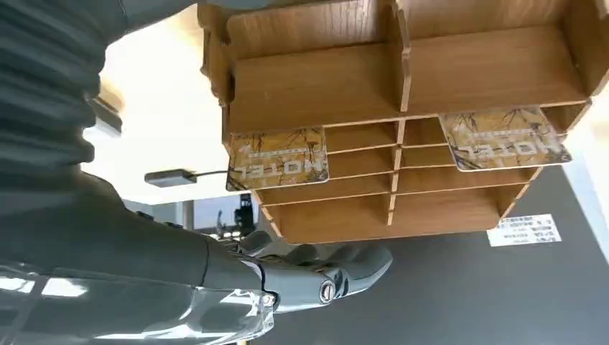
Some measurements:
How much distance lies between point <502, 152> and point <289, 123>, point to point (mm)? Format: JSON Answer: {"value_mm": 114}
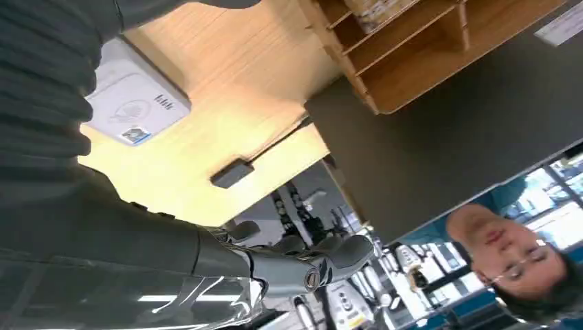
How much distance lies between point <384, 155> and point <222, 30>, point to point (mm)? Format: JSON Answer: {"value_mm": 227}
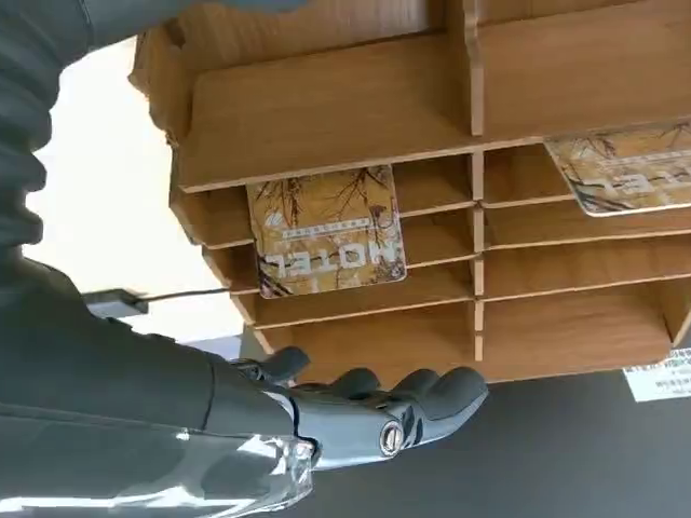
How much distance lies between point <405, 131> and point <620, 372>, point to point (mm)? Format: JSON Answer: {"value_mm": 233}
